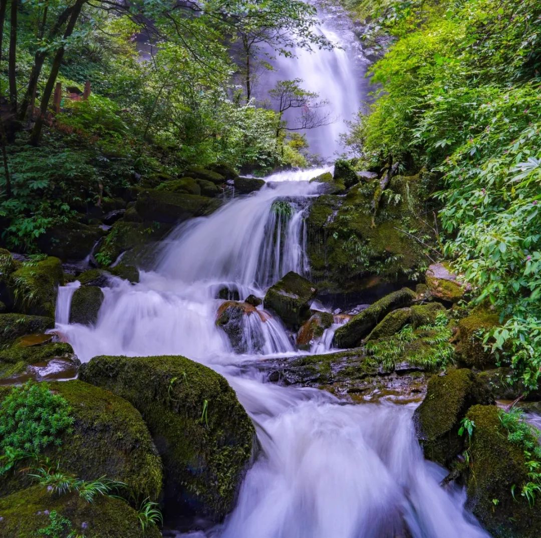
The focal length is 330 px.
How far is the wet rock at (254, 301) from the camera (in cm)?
684.0
